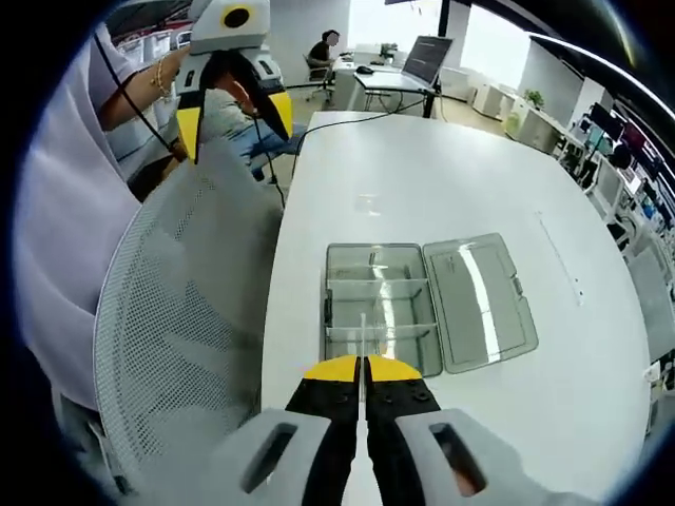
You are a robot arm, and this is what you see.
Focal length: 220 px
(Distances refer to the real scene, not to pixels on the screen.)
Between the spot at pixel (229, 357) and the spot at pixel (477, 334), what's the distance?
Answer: ~29 cm
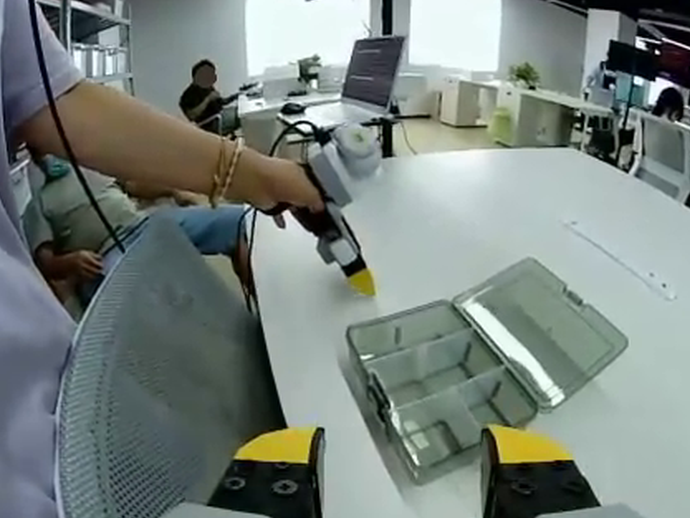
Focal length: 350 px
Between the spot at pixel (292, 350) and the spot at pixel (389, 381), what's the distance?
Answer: ~12 cm
